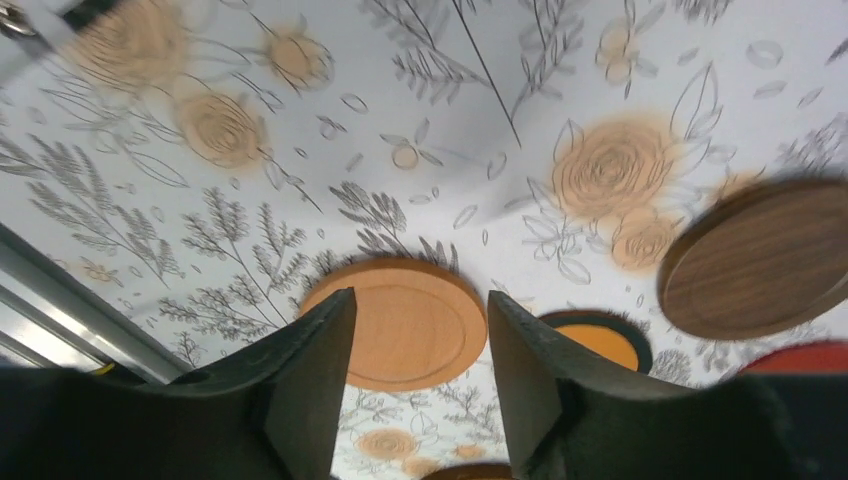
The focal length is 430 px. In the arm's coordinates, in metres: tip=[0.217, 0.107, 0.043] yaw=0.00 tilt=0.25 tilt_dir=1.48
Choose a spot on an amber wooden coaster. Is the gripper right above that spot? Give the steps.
Amber wooden coaster: pixel (419, 337)
Where the gripper would land: (418, 238)
Offset right in the picture ≈ 0.000 m
Offset up in the picture ≈ -0.055 m
Picture right, in the arm's axes = (cos(yaw), sin(yaw)) = (cos(0.00), sin(0.00)) = (1.000, 0.000)
Picture up, in the arm's axes = (-sin(yaw), cos(yaw)) = (0.000, 1.000)
Move = offset right · picture right + offset up · picture up = 0.000 · (1.000, 0.000) + (-0.055) · (0.000, 1.000) = (0.000, -0.055) m
Target = tip + move = (0.217, 0.107) + (0.000, -0.055) = (0.217, 0.052) m
Length of the move = √(0.000² + (-0.055)²) = 0.055 m
Lined up (within 0.02 m)? 0.055 ≥ 0.02, so no
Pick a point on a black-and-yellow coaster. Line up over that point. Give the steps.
Black-and-yellow coaster: pixel (602, 330)
Where the gripper would land: (418, 238)
Offset right in the picture ≈ 0.091 m
Offset up in the picture ≈ -0.055 m
Picture right, in the arm's axes = (cos(yaw), sin(yaw)) = (cos(0.00), sin(0.00)) = (1.000, 0.000)
Picture up, in the arm's axes = (-sin(yaw), cos(yaw)) = (0.000, 1.000)
Move = offset right · picture right + offset up · picture up = 0.091 · (1.000, 0.000) + (-0.055) · (0.000, 1.000) = (0.091, -0.055) m
Target = tip + move = (0.217, 0.107) + (0.091, -0.055) = (0.308, 0.052) m
Length of the move = √(0.091² + (-0.055)²) = 0.106 m
Lined up before moving (within 0.02 m)? 0.106 ≥ 0.02, so no
